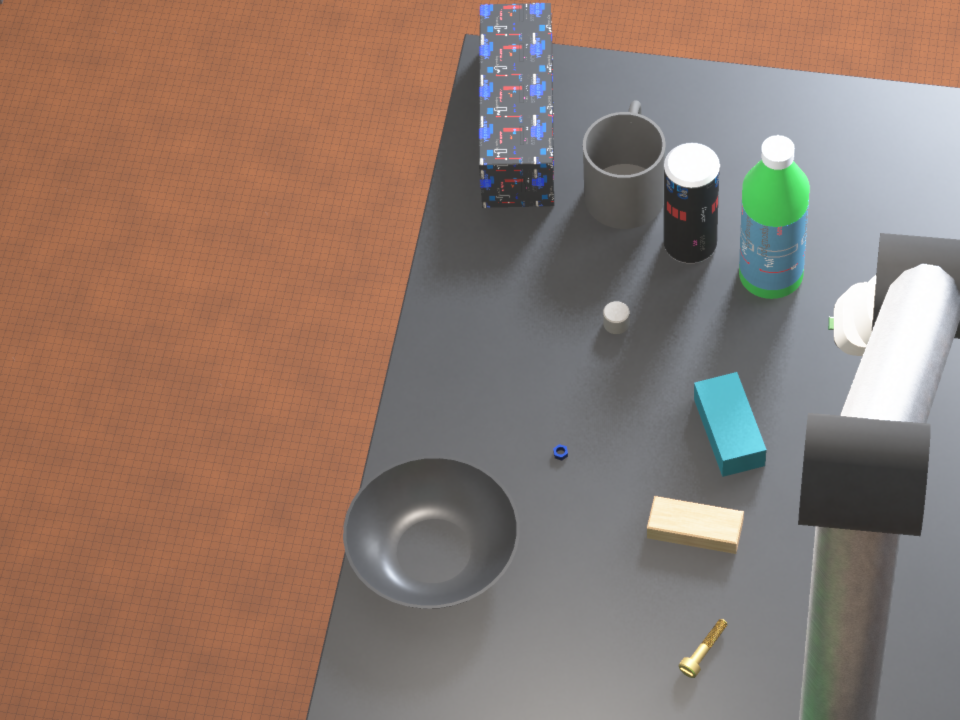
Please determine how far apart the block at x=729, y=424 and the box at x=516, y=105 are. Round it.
The distance is about 41 centimetres.
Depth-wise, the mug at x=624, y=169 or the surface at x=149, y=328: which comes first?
The mug at x=624, y=169.
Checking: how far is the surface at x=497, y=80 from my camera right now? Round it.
Looks like 314 centimetres.
